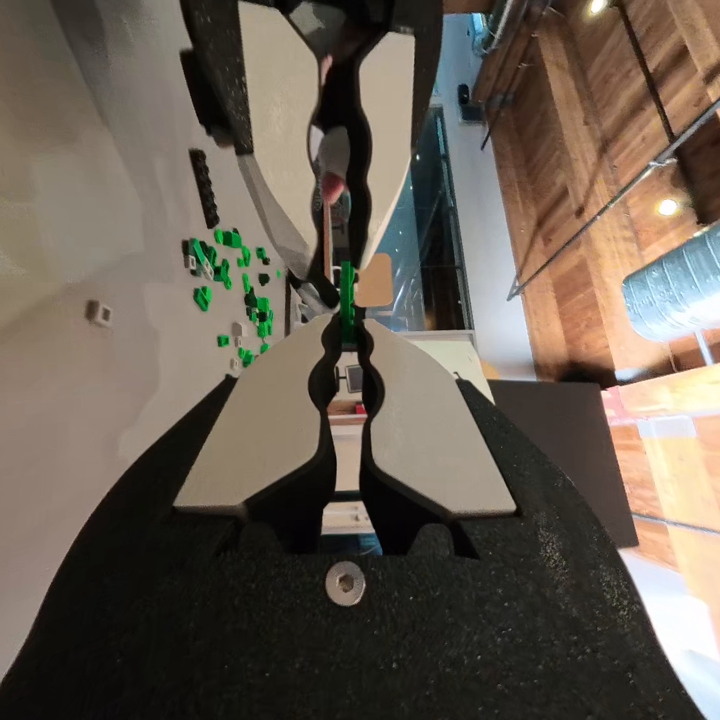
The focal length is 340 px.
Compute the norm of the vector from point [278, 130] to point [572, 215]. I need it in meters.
roughly 4.79 m
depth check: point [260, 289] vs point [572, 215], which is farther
point [572, 215]
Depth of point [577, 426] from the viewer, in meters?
roughly 0.65 m
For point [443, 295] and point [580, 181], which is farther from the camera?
point [443, 295]
